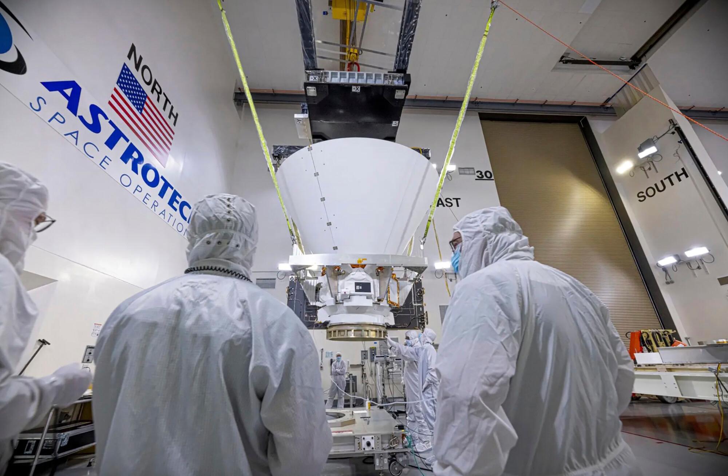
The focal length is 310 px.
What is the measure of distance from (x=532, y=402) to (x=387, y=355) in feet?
14.7

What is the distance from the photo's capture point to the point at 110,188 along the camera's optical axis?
3104mm

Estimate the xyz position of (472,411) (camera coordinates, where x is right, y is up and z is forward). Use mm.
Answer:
(282, -449, 810)

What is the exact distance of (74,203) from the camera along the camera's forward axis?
2.66 meters

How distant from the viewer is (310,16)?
9.78 feet

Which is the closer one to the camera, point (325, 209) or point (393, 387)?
point (325, 209)

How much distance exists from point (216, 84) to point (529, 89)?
6749 millimetres

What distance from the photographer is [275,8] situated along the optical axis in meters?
5.55

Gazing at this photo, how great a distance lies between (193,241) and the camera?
104cm

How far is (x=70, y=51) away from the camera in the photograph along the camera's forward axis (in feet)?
8.91

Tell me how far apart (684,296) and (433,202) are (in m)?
6.51

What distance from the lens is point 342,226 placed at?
254 cm

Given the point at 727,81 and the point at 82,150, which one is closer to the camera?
the point at 82,150

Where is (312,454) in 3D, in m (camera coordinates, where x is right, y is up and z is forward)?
(-0.13, -0.55, 0.80)

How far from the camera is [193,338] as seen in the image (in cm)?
77

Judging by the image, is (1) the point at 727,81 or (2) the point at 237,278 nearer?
(2) the point at 237,278

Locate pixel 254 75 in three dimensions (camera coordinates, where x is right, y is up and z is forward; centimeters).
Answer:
(-232, 347, 666)

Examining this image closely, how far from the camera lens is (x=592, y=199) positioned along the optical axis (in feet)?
24.1

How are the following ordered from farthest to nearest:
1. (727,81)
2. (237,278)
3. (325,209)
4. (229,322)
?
(727,81) → (325,209) → (237,278) → (229,322)

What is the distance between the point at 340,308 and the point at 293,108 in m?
6.24

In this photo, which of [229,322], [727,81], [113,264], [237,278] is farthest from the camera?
[727,81]

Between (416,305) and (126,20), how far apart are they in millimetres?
4473

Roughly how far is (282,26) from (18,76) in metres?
4.66
